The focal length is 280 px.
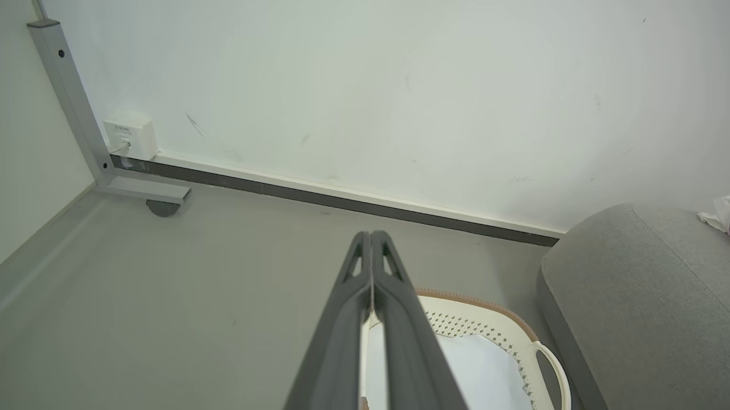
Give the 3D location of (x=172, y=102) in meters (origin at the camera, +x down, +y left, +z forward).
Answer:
(-0.270, 0.453, 0.634)

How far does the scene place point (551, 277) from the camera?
605mm

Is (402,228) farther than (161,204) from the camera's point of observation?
Yes

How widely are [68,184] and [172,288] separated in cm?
29.5

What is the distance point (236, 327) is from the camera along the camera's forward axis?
1.656ft

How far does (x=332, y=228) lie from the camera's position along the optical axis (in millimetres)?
759

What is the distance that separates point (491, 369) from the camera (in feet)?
1.607

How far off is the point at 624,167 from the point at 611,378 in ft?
1.852

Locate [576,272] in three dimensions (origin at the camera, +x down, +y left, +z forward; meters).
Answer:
(0.111, -0.419, 0.541)

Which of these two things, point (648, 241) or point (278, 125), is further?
point (278, 125)

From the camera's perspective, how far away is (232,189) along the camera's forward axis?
783 millimetres

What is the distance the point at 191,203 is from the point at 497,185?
0.819 metres

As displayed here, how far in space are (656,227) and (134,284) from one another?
3.150 feet

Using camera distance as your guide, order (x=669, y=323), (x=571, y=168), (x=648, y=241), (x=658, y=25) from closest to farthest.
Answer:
(x=669, y=323) → (x=648, y=241) → (x=658, y=25) → (x=571, y=168)

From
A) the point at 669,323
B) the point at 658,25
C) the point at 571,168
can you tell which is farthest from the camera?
the point at 571,168

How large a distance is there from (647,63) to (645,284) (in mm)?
476

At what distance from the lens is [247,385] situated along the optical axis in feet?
1.448

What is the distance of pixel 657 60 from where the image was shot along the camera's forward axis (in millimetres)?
545

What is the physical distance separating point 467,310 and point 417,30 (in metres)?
0.543

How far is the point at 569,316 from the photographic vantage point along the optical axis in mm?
537

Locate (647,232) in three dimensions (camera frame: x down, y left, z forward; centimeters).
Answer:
(2.7, -48.7, 46.0)

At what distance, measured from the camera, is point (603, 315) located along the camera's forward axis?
471mm

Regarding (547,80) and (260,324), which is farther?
(547,80)
